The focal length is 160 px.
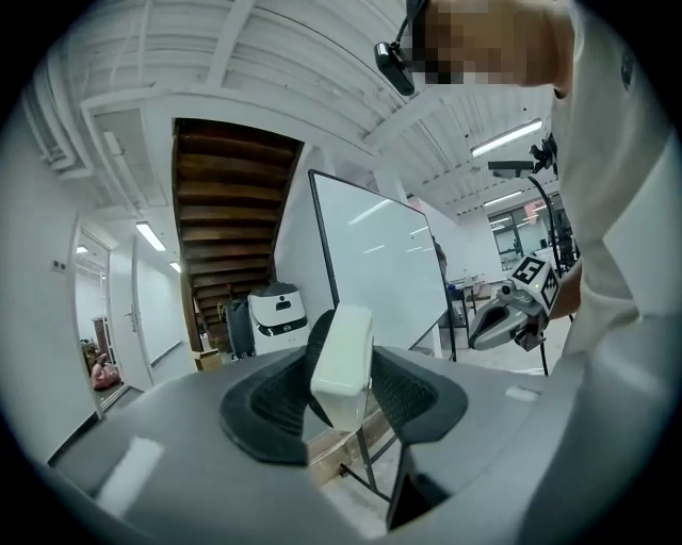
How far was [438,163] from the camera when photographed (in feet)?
7.511

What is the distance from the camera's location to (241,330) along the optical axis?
205.8 centimetres

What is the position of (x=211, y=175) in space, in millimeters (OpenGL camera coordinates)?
(-1303, 966, -1223)

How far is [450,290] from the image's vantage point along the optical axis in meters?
2.001

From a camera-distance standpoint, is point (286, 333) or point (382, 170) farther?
point (382, 170)

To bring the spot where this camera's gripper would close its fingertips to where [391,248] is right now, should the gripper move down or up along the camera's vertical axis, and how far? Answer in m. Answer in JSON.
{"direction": "up", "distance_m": 0.173}

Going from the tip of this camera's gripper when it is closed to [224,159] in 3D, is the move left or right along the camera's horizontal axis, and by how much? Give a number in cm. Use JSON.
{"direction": "left", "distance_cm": 116.5}

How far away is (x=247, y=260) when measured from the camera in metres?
2.293

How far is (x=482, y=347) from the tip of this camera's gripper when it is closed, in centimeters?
24.2

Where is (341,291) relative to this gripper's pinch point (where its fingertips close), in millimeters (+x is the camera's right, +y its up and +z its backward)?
(-5, -22, -465)

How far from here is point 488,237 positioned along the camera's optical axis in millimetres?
3846

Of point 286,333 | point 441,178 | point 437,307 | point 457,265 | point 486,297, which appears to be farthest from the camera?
point 457,265

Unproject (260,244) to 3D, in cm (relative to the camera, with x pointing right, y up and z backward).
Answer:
(-120.2, 39.4, -225.8)

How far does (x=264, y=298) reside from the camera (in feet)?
4.978

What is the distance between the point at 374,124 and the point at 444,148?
4.347 feet

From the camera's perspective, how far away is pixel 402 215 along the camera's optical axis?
3.410 ft

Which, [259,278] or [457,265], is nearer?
[259,278]

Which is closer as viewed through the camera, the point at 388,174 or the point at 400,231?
the point at 400,231

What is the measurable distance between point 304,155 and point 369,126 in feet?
2.854

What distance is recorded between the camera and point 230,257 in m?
2.055

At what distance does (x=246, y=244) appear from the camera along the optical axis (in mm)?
2114

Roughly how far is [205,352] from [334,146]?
288.0cm

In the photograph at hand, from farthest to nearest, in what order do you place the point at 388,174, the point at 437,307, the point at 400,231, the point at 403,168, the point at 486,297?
1. the point at 486,297
2. the point at 403,168
3. the point at 388,174
4. the point at 437,307
5. the point at 400,231

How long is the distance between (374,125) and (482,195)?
4094 mm

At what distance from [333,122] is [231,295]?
269.4 centimetres

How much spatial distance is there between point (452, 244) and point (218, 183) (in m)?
6.058

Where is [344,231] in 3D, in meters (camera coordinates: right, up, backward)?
(0.017, 0.160, -0.646)
